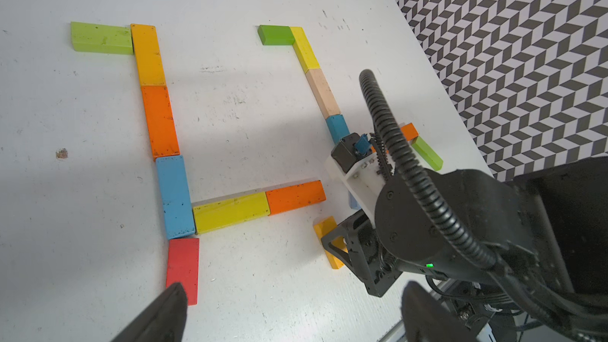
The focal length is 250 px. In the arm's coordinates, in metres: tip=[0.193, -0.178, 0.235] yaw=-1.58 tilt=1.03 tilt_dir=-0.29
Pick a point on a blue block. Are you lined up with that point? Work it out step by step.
Blue block: pixel (171, 167)
Spot straight below the gripper: (193, 289)
Gap right in the picture ≈ -0.044 m
Gap up in the picture ≈ 0.115 m
Picture right, in the arm's axes = (cos(yaw), sin(yaw)) = (cos(-1.58), sin(-1.58)) = (-0.009, -1.000)
Picture up, in the arm's axes = (-sin(yaw), cos(yaw)) = (1.000, -0.009)
Move = gap right * picture right + gap up * picture up = -0.044 * (-0.009, -1.000) + 0.115 * (1.000, -0.009) = (0.115, 0.043) m
Goal = tip + move = (0.193, -0.178) + (0.115, 0.043) = (0.308, -0.135) m
Length of the move = sqrt(0.115^2 + 0.043^2) = 0.123 m
Lined up (within 0.02 m)? 0.123 >= 0.02, so no
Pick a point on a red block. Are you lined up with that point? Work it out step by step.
Red block: pixel (182, 271)
Spot straight below the gripper: (193, 289)
Gap right in the picture ≈ -0.015 m
Gap up in the picture ≈ 0.015 m
Picture right, in the arm's axes = (cos(yaw), sin(yaw)) = (cos(-1.58), sin(-1.58)) = (-0.009, -1.000)
Picture up, in the arm's axes = (-sin(yaw), cos(yaw)) = (1.000, -0.009)
Move = gap right * picture right + gap up * picture up = -0.015 * (-0.009, -1.000) + 0.015 * (1.000, -0.009) = (0.015, 0.015) m
Goal = tip + move = (0.193, -0.178) + (0.015, 0.015) = (0.208, -0.163) m
Length of the move = sqrt(0.015^2 + 0.015^2) = 0.021 m
Lined up (within 0.02 m)? 0.021 >= 0.02, so no
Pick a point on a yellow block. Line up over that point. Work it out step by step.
Yellow block: pixel (224, 213)
Spot straight below the gripper: (193, 289)
Gap right in the picture ≈ 0.023 m
Gap up in the picture ≈ 0.074 m
Picture right, in the arm's axes = (cos(yaw), sin(yaw)) = (cos(-1.58), sin(-1.58)) = (-0.009, -1.000)
Picture up, in the arm's axes = (-sin(yaw), cos(yaw)) = (1.000, -0.009)
Move = gap right * picture right + gap up * picture up = 0.023 * (-0.009, -1.000) + 0.074 * (1.000, -0.009) = (0.074, -0.024) m
Goal = tip + move = (0.193, -0.178) + (0.074, -0.024) = (0.267, -0.202) m
Length of the move = sqrt(0.074^2 + (-0.024)^2) = 0.078 m
Already lined up (within 0.02 m)? 0.078 >= 0.02, so no
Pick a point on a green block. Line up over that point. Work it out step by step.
Green block: pixel (93, 38)
Spot straight below the gripper: (193, 289)
Gap right in the picture ≈ -0.161 m
Gap up in the picture ≈ 0.251 m
Picture right, in the arm's axes = (cos(yaw), sin(yaw)) = (cos(-1.58), sin(-1.58)) = (-0.009, -1.000)
Picture up, in the arm's axes = (-sin(yaw), cos(yaw)) = (1.000, -0.009)
Move = gap right * picture right + gap up * picture up = -0.161 * (-0.009, -1.000) + 0.251 * (1.000, -0.009) = (0.252, 0.159) m
Goal = tip + move = (0.193, -0.178) + (0.252, 0.159) = (0.445, -0.019) m
Length of the move = sqrt(0.252^2 + 0.159^2) = 0.298 m
Already lined up (within 0.02 m)? 0.298 >= 0.02, so no
